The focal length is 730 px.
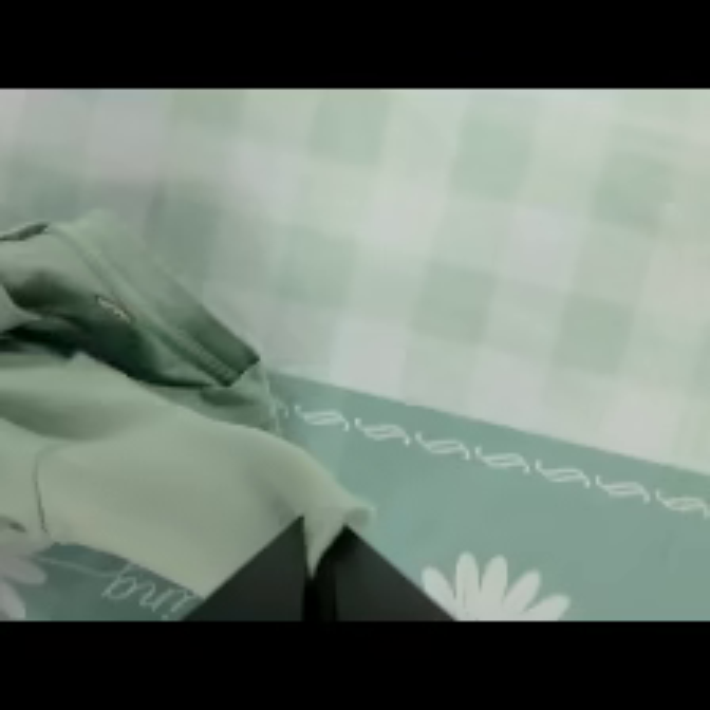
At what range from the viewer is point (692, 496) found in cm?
42.6

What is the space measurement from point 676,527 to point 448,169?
0.247 metres

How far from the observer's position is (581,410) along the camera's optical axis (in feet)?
1.383

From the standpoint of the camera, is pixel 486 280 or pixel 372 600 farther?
pixel 486 280

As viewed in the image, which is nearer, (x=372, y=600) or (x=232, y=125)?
(x=372, y=600)

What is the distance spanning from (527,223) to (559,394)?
100 millimetres

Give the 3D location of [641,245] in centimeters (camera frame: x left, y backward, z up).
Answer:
(-18.8, -41.1, 8.4)

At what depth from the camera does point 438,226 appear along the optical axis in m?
0.412

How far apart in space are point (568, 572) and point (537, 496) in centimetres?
5.0

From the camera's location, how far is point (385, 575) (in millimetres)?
155

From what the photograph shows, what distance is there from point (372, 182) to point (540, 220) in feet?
0.318

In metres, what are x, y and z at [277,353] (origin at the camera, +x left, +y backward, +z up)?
(0.018, -0.421, 0.024)

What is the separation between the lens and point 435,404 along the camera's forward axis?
423mm

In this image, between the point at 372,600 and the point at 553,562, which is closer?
the point at 372,600

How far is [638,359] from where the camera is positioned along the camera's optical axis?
418 millimetres

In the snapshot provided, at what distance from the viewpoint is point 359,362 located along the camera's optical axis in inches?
16.58

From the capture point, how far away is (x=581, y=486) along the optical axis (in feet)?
1.399

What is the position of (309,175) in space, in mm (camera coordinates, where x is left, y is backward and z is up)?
(-1, -410, 124)

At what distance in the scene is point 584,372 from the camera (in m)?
0.419

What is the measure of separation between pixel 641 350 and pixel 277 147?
0.779 feet

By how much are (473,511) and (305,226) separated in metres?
0.193
